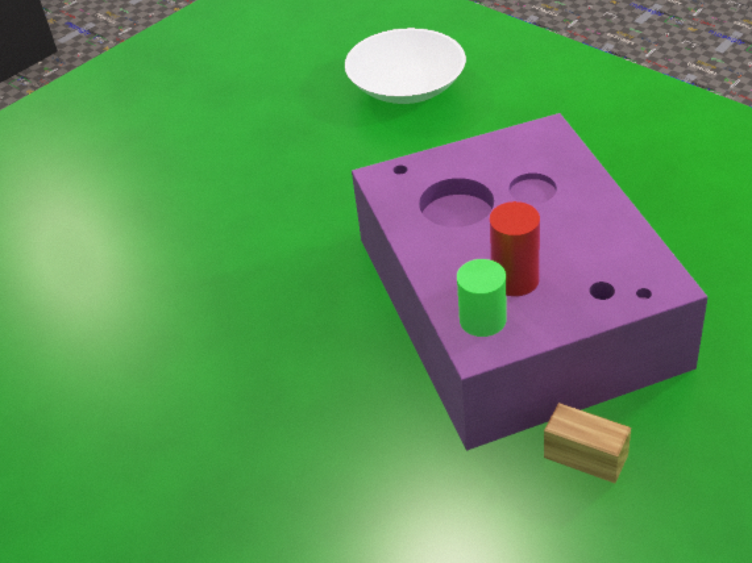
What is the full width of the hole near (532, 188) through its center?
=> 3.4 cm
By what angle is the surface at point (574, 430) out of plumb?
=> 89°
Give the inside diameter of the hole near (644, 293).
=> 1.0 cm
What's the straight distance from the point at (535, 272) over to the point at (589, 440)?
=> 11.0 cm
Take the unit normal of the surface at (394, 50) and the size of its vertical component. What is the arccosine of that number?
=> 46°
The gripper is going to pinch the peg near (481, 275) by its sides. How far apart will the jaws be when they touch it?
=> 2.9 cm
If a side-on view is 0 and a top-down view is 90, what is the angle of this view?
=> 44°
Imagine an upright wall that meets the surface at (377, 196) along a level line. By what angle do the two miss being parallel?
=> 90°
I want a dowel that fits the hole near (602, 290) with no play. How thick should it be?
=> 1.6 cm
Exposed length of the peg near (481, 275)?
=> 3.8 cm
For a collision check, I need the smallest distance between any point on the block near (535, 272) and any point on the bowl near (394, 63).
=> 12.7 cm
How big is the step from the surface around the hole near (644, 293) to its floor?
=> 0.8 cm
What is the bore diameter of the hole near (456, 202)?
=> 5.3 cm
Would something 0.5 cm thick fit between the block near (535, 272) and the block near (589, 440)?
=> yes
